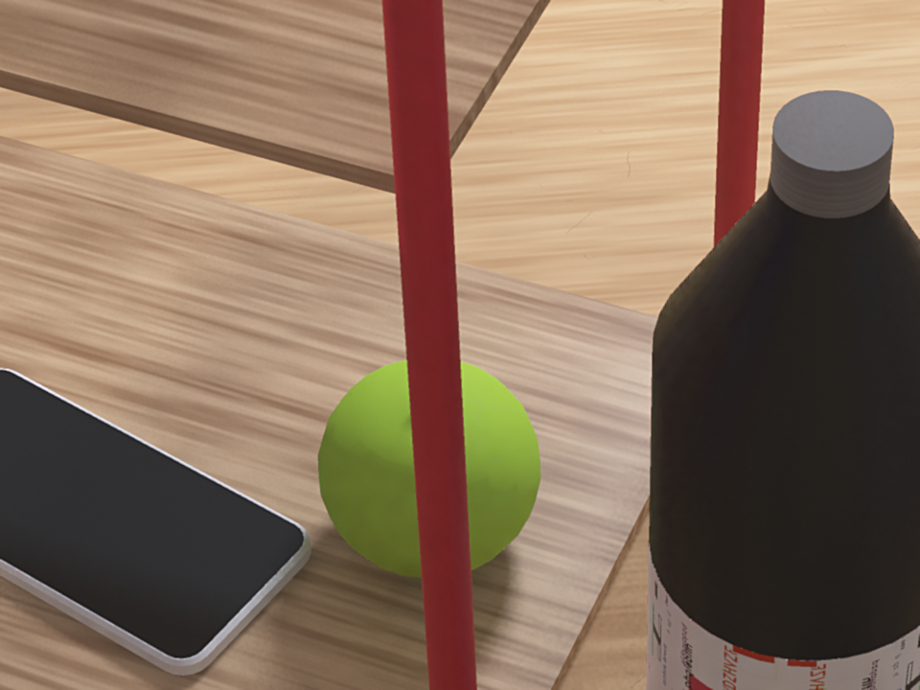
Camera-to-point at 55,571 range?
103.7 cm

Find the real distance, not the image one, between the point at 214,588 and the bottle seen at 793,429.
32.1 cm

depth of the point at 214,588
102.9 cm

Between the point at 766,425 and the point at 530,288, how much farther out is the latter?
37.1 cm

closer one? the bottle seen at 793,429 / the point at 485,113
The bottle seen at 793,429

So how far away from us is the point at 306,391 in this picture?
110.4 cm

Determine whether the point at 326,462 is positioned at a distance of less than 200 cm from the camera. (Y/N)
Y

